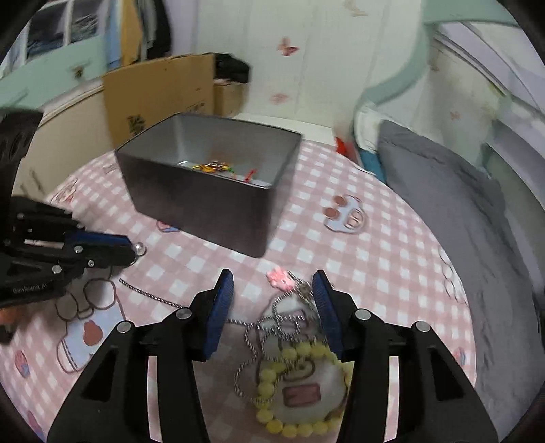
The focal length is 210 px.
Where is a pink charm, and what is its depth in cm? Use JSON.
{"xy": [279, 277], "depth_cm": 15.2}
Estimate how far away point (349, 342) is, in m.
0.065
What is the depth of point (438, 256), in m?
0.184
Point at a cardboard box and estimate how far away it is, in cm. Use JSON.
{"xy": [144, 93], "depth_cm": 58.0}
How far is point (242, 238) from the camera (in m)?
0.149
